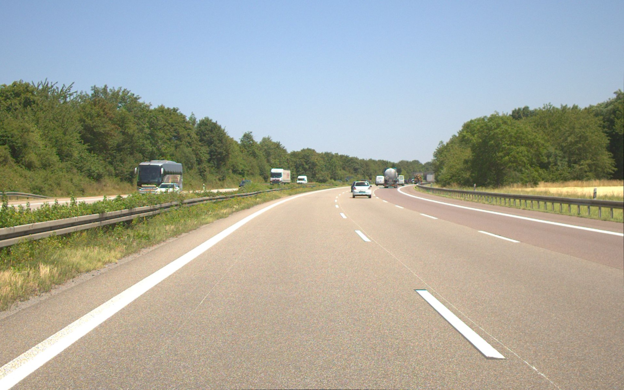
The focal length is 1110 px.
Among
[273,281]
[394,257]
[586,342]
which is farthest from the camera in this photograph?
[394,257]

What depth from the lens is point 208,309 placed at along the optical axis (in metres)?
13.1

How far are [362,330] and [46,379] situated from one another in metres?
3.85

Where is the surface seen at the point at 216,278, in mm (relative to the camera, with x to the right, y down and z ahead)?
(-1444, 1340, 17238)

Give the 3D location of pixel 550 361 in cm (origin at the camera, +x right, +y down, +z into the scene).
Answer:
(205, 145, 949)

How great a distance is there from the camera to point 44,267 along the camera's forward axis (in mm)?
17123

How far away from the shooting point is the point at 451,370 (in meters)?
9.01

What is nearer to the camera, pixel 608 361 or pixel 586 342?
pixel 608 361

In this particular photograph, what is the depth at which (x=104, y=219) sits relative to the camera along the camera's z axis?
25779 millimetres

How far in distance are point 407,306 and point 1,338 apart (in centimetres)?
515

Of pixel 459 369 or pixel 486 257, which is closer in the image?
pixel 459 369

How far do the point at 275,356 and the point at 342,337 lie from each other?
1.33 meters

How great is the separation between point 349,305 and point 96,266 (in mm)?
6412

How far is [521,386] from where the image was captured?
8246 mm

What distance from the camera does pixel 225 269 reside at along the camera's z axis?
18.8 m

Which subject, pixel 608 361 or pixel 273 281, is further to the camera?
pixel 273 281

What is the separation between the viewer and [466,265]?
20.1 meters

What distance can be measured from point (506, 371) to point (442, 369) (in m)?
0.51

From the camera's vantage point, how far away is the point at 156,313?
1265cm

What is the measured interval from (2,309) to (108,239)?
39.9 feet

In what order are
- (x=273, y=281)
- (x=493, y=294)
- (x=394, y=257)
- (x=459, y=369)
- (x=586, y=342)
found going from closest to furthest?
(x=459, y=369) → (x=586, y=342) → (x=493, y=294) → (x=273, y=281) → (x=394, y=257)

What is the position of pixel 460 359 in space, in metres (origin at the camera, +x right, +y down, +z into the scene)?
(1.29, 1.43, 9.53)

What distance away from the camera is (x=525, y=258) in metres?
22.1
